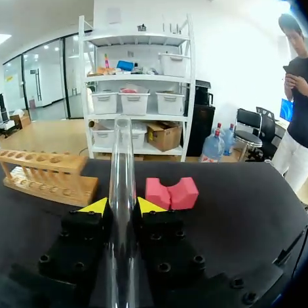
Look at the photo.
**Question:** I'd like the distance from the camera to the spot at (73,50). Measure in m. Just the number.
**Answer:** 2.14

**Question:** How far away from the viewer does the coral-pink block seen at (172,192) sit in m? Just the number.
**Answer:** 0.23

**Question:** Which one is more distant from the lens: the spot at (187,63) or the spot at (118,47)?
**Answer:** spot at (118,47)

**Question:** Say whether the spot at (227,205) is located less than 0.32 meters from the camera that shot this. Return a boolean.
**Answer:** True

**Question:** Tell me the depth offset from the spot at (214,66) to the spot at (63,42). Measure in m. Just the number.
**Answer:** 0.38

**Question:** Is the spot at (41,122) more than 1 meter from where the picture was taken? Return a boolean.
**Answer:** True

